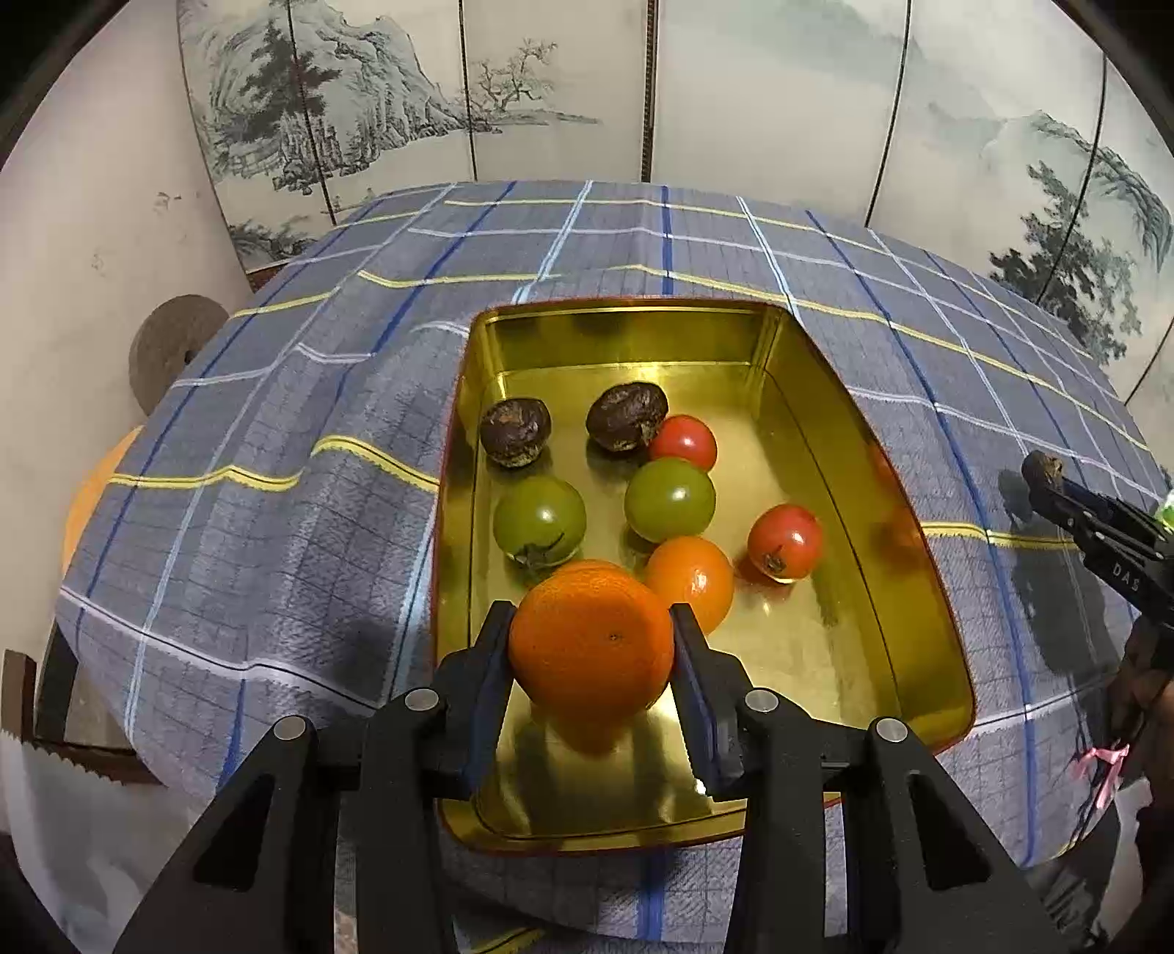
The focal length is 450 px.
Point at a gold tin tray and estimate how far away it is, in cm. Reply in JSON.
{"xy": [862, 641], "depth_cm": 16.4}
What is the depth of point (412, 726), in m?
0.067
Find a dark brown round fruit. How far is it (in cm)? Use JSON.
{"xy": [625, 415], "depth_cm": 20.1}
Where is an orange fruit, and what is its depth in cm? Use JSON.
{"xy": [690, 571], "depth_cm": 15.2}
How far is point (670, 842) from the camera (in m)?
0.089
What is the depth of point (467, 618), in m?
0.163
